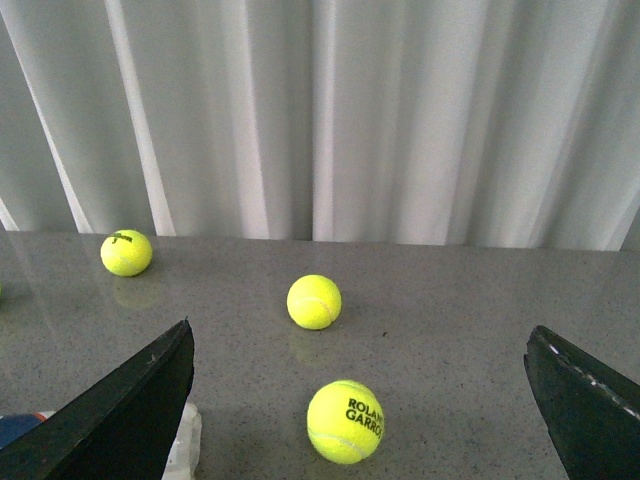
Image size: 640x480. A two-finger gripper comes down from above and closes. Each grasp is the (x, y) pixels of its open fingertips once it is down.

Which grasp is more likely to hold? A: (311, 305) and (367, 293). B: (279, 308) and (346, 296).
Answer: B

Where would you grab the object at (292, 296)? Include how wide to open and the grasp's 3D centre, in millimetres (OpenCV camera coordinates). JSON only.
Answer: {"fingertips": [[280, 311], [347, 298]], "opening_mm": 88, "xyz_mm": [-7, 75, 503]}

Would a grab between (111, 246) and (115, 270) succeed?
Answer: Yes

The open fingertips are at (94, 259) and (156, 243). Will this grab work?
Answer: Yes

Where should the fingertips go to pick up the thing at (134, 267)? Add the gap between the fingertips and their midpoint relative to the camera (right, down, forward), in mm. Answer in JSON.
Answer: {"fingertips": [[97, 260], [154, 244]], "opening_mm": 83, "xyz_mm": [-294, 11, 602]}

